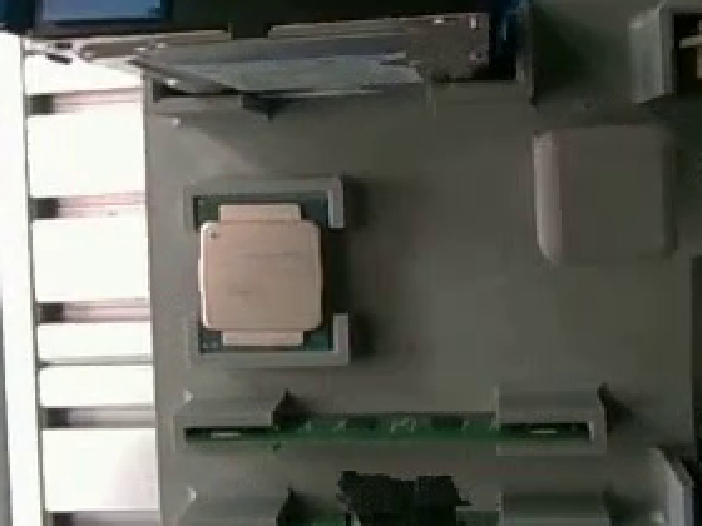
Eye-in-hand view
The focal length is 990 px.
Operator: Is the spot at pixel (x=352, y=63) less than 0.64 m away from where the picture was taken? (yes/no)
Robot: Yes
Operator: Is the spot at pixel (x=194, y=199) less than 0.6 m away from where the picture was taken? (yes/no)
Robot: Yes
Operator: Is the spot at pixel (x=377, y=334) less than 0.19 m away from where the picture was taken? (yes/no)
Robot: No
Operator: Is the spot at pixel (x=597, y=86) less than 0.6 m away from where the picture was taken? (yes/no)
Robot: Yes
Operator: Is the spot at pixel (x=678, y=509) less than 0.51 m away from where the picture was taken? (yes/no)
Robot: Yes
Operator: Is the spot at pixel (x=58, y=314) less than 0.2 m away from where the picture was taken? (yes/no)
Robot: No
